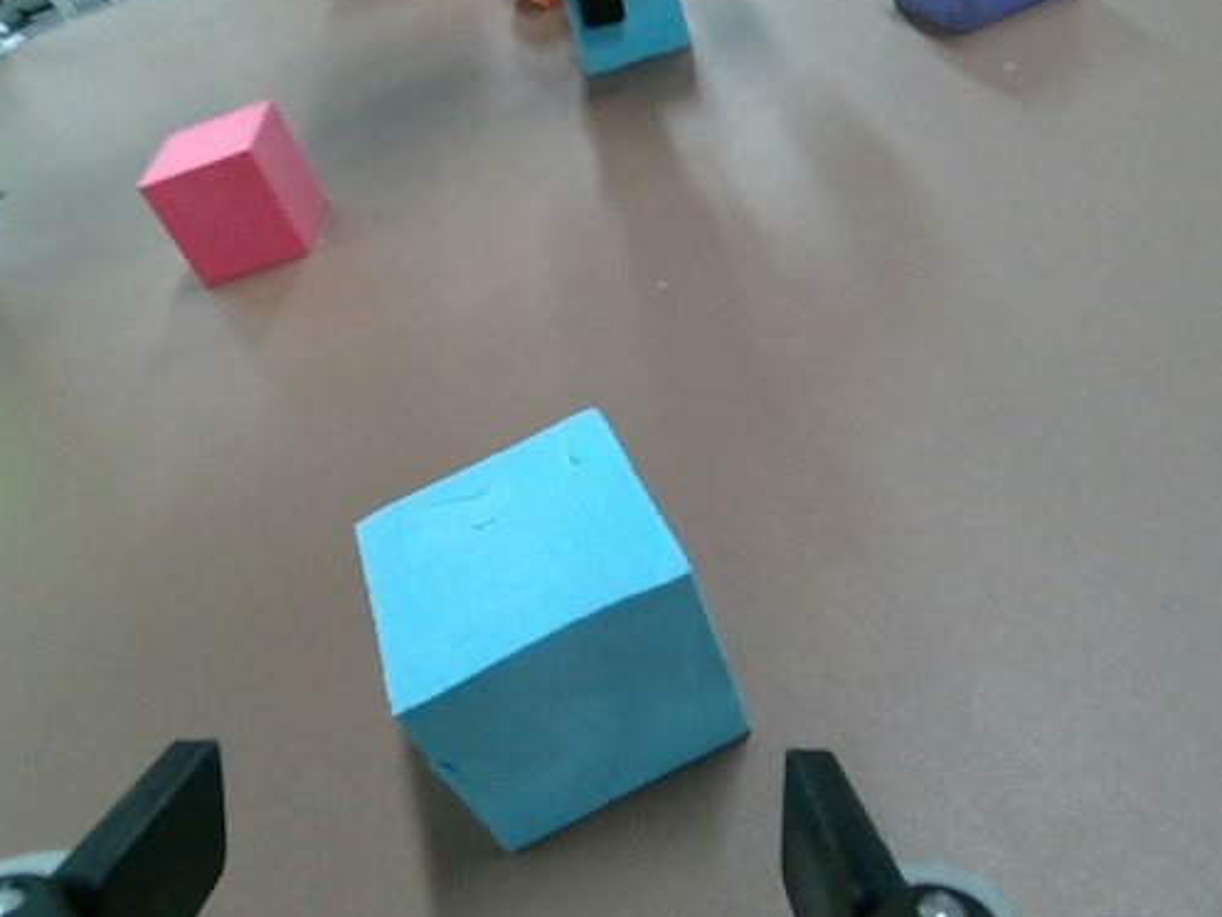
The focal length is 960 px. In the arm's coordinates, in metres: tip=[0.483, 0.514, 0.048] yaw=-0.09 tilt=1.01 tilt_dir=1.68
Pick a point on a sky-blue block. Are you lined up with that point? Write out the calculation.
Sky-blue block: at (555, 669)
Spot straight below the gripper: (611, 903)
Error right in the image ≈ 0.005 m (measured parallel to the ground, though from here the point appears left of the landing spot)
Error up in the image ≈ 0.024 m
Image right, in the arm's axes = (cos(yaw), sin(yaw)) = (cos(-0.09), sin(-0.09)) = (0.996, -0.090)
Image up, in the arm's axes = (-sin(yaw), cos(yaw)) = (0.090, 0.996)
Move = error right × image right + error up × image up = 0.005 × (0.996, -0.090) + 0.024 × (0.090, 0.996) = (0.007, 0.023) m
Target = tip + move = (0.483, 0.514) + (0.007, 0.023) = (0.490, 0.537) m
Distance to move = √(0.007² + 0.023²) = 0.024 m
Lined up (within 0.02 m)? 0.024 ≥ 0.02, so no
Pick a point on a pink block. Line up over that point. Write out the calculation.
Pink block: at (232, 188)
Spot straight below the gripper: (611, 903)
Error right in the image ≈ -0.156 m
Error up in the image ≈ 0.330 m
Image right, in the arm's axes = (cos(yaw), sin(yaw)) = (cos(-0.09), sin(-0.09)) = (0.996, -0.090)
Image up, in the arm's axes = (-sin(yaw), cos(yaw)) = (0.090, 0.996)
Move = error right × image right + error up × image up = -0.156 × (0.996, -0.090) + 0.330 × (0.090, 0.996) = (-0.126, 0.343) m
Target = tip + move = (0.483, 0.514) + (-0.126, 0.343) = (0.357, 0.857) m
Distance to move = √((-0.126)² + 0.343²) = 0.365 m
Lined up before the move (within 0.02 m)? 0.365 ≥ 0.02, so no
